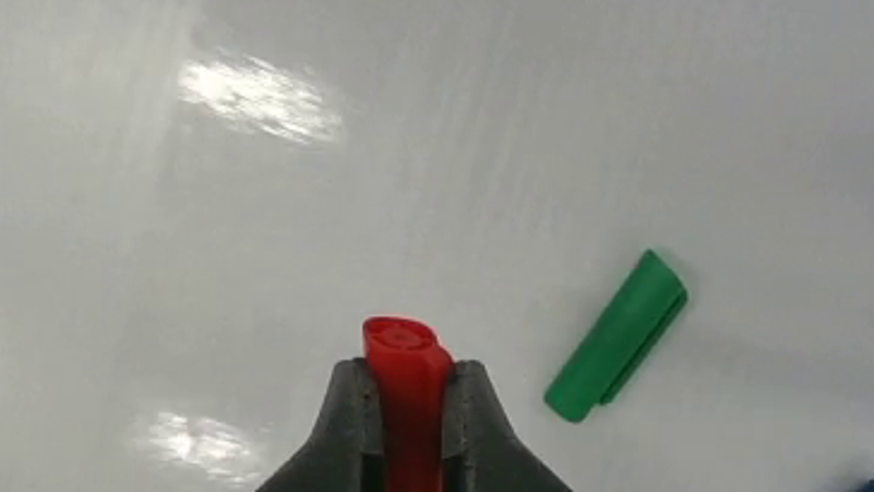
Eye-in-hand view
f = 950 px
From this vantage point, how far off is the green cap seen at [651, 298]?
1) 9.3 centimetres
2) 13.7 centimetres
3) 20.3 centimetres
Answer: 3
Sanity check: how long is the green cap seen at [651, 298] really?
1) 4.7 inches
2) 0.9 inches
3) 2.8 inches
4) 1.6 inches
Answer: 4
